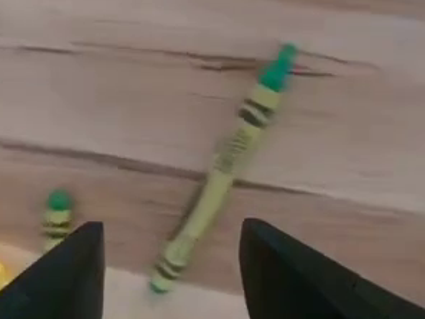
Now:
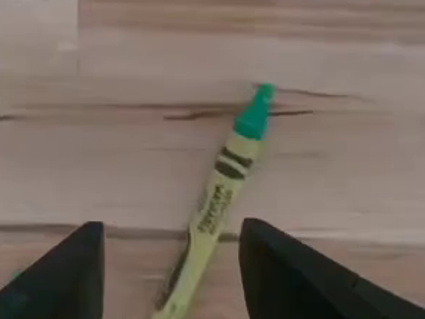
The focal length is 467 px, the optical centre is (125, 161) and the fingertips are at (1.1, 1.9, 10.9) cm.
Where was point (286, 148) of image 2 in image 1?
[302, 106]
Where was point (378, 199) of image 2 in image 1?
[380, 163]
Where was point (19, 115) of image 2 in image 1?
[75, 51]
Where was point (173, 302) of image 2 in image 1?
[185, 233]
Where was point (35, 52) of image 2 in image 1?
out of view
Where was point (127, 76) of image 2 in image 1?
[171, 26]
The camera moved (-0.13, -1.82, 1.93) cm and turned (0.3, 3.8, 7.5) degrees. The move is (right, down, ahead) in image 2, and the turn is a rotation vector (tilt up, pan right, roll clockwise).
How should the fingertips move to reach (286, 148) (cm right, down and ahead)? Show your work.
Same point in image 1: (302, 106)
Lens distortion: small
Without the rotation = (302, 106) rotated by (-0.3, -3.8, -7.5) degrees = (259, 90)
Disparity in y = 90 - 148 = -58 px
Pixels from centre = 90 - 161 = -71 px
Depth = (focal length × move down - pixels from centre × move ahead) / disparity = (467 × (-1.82) - (-71) × 1.93) / (-58) = (-849.94 - (-137.03)) / (-58) = -712.91 / (-58) = 12.3 cm
Right of the camera = (x - centre x) × depth / focal length = (286 - 125) × 12.3 / 467 = 4.2 cm
Down from the camera = (y - centre y) × depth / focal length = (148 - 161) × 12.3 / 467 = -0.3 cm
From the fingertips = (right, down, depth) - fingertips = (4.2, -0.3, 12.3) - (1.1, 1.9, 10.9) = (3.1, -2.2, 1.4) cm
Would closing now pinch that exact spot? no
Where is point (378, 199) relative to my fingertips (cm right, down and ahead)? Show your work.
Same point in image 1: (380, 163)
Lens distortion: small
Without the rotation = (380, 163) rotated by (-0.3, -3.8, -7.5) degrees = (340, 135)
Disparity in y = 135 - 199 = -64 px
Pixels from centre = 135 - 161 = -26 px
Depth = (focal length × move down - pixels from centre × move ahead) / disparity = (467 × (-1.82) - (-26) × 1.93) / (-64) = (-849.94 - (-50.18)) / (-64) = -799.76 / (-64) = 12.5 cm
Right of the camera = (x - centre x) × depth / focal length = (378 - 125) × 12.5 / 467 = 6.8 cm
Down from the camera = (y - centre y) × depth / focal length = (199 - 161) × 12.5 / 467 = 1.0 cm
From the fingertips = (right, down, depth) - fingertips = (6.8, 1.0, 12.5) - (1.1, 1.9, 10.9) = (5.7, -0.9, 1.6) cm
Would closing now pinch that exact spot? no
